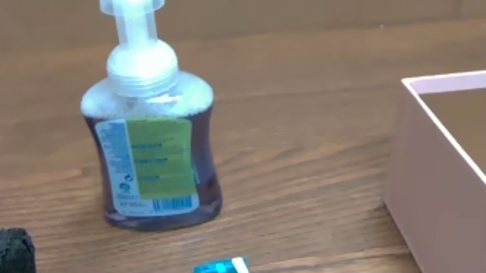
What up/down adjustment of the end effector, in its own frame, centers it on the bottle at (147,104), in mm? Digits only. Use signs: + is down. 60
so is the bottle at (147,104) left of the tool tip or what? yep
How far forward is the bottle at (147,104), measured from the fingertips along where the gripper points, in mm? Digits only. 175
